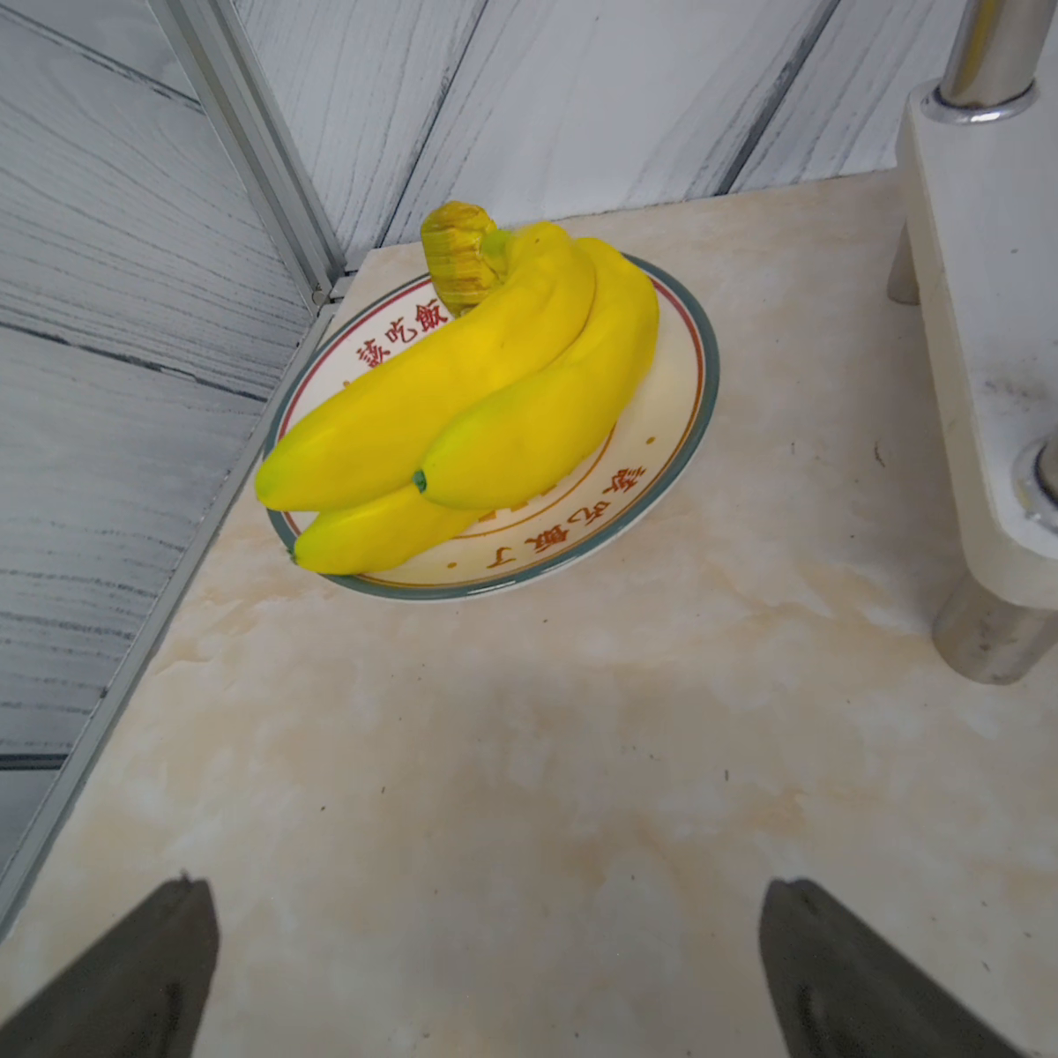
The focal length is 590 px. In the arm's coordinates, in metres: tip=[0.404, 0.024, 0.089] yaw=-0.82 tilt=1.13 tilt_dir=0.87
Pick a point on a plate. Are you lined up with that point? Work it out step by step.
Plate: at (527, 541)
Where the gripper would land if it went straight down: (544, 954)
Offset right in the image ≈ 0.006 m (as if seen from straight overhead; perspective puts the point's pixel left of the landing spot)
Offset up in the image ≈ 0.119 m
Image right, in the arm's axes = (cos(yaw), sin(yaw)) = (cos(-0.82), sin(-0.82)) = (0.682, -0.731)
Image up, in the arm's axes = (-sin(yaw), cos(yaw)) = (0.731, 0.682)
Move = offset right * image right + offset up * image up = 0.006 * (0.682, -0.731) + 0.119 * (0.731, 0.682) = (0.091, 0.077) m
New position = tip + move = (0.404, 0.024) + (0.091, 0.077) = (0.495, 0.101) m
Distance to move = sqrt(0.091^2 + 0.077^2) = 0.119 m
Lined up (within 0.02 m)? 0.119 >= 0.02, so no
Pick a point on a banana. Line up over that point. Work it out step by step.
Banana: at (515, 443)
Where the gripper would land if it went straight down: (544, 954)
Offset right in the image ≈ 0.010 m (as if seen from straight overhead; perspective puts the point's pixel left of the landing spot)
Offset up in the image ≈ 0.122 m
Image right, in the arm's axes = (cos(yaw), sin(yaw)) = (cos(-0.82), sin(-0.82)) = (0.682, -0.731)
Image up, in the arm's axes = (-sin(yaw), cos(yaw)) = (0.731, 0.682)
Move = offset right * image right + offset up * image up = 0.010 * (0.682, -0.731) + 0.122 * (0.731, 0.682) = (0.096, 0.076) m
New position = tip + move = (0.404, 0.024) + (0.096, 0.076) = (0.500, 0.100) m
Distance to move = sqrt(0.096^2 + 0.076^2) = 0.122 m
Already lined up (within 0.02 m)? 0.122 >= 0.02, so no
